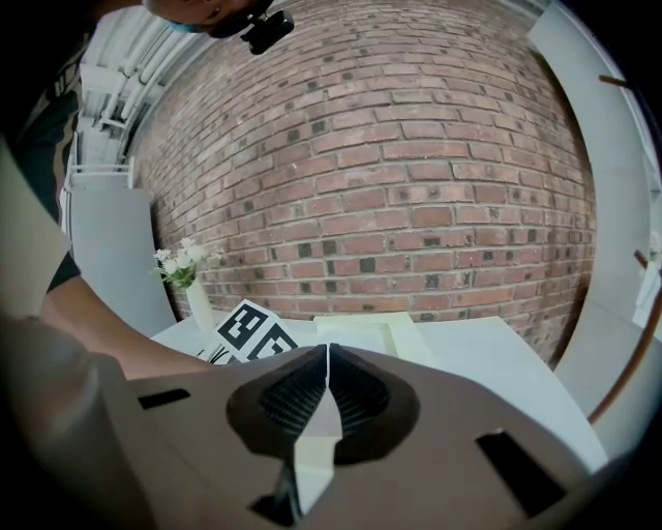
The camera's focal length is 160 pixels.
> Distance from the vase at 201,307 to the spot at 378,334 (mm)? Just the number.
557
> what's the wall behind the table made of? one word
brick
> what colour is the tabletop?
The tabletop is white.
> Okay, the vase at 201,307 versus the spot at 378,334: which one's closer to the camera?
spot at 378,334
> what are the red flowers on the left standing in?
a vase, but the flowers are white
